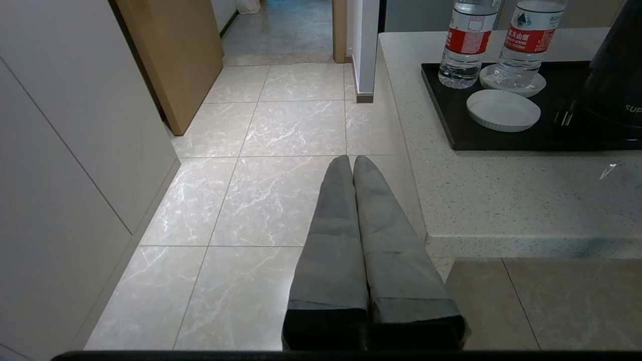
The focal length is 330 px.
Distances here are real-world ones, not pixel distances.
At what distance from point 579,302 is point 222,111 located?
86.49 inches

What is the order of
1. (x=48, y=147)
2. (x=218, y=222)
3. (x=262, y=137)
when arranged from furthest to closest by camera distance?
(x=262, y=137) → (x=218, y=222) → (x=48, y=147)

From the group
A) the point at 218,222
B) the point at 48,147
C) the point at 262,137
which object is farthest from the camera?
the point at 262,137

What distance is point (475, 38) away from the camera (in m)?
0.50

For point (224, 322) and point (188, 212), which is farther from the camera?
point (188, 212)

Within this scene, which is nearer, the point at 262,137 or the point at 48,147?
the point at 48,147

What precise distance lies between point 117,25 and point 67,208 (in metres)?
0.77

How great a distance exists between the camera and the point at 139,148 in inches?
57.23

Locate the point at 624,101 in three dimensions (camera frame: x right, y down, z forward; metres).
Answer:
(0.403, -0.111, 0.431)

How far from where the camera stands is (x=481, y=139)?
45.9 cm

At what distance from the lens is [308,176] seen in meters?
1.75

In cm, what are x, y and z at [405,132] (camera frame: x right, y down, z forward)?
(12.6, -7.9, 49.2)

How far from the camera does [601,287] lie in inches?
45.58

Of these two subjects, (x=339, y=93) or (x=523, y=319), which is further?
(x=339, y=93)

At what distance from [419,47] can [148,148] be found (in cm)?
131.8

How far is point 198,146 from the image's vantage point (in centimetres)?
199.1

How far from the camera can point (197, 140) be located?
80.29 inches

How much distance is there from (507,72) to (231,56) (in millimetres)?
2946

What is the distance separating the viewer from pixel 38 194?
37.46 inches

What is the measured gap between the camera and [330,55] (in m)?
2.92

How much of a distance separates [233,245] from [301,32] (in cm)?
274.1

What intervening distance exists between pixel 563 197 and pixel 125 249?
1485 millimetres

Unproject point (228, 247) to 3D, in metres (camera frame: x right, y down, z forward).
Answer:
(-0.401, 0.272, 1.414)
